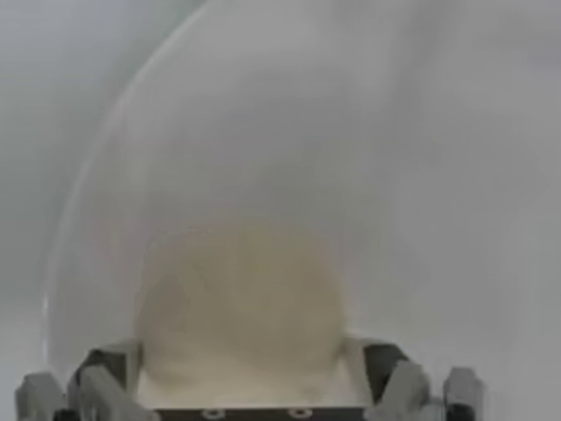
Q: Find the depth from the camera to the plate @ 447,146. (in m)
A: 0.250 meters
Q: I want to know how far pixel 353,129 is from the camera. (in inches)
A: 9.5 inches
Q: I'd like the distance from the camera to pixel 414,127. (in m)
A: 0.247 meters
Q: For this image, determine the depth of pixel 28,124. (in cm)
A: 22.3 centimeters
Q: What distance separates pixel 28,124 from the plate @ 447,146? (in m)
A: 0.167 meters
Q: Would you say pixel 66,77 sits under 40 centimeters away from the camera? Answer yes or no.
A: Yes
